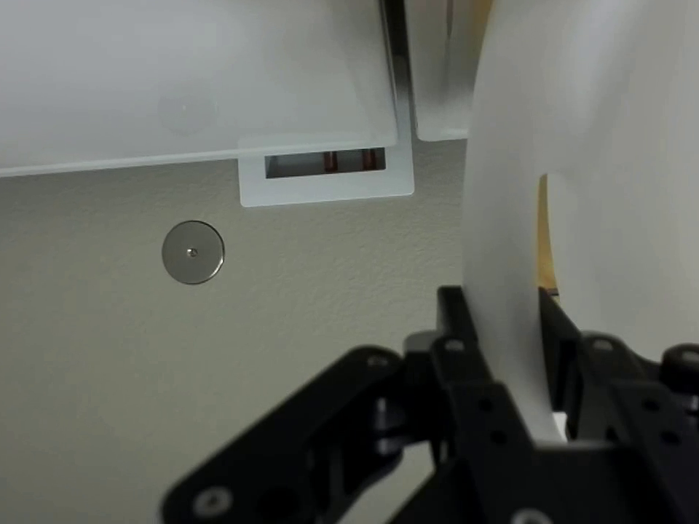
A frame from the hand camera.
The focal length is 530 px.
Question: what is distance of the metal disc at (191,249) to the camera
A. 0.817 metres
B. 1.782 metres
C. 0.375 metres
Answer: A. 0.817 metres

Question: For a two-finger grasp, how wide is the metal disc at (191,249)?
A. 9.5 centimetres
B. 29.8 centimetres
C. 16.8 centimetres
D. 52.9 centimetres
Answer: A. 9.5 centimetres

